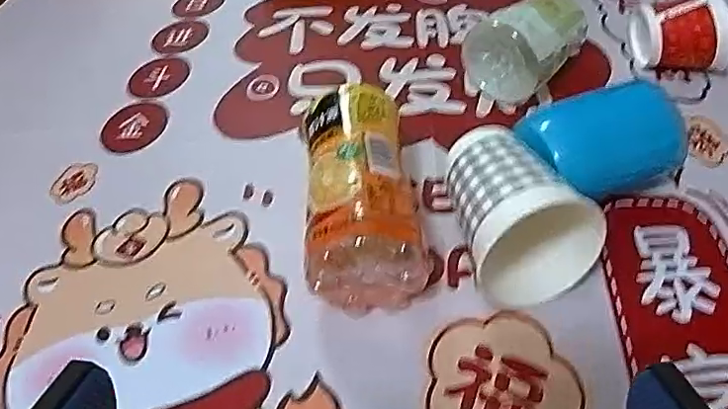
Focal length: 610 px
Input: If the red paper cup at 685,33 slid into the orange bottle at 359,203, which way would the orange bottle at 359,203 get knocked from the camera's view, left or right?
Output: left
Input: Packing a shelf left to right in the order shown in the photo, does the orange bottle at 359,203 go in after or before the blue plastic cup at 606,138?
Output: before
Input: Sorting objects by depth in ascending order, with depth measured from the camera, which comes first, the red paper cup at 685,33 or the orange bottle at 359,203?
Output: the orange bottle
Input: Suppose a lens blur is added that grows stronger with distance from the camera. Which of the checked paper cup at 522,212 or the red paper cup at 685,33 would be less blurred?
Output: the checked paper cup
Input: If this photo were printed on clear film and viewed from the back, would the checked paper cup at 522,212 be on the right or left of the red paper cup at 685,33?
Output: right
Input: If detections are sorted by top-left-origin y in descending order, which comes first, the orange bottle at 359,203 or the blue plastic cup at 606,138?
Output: the orange bottle
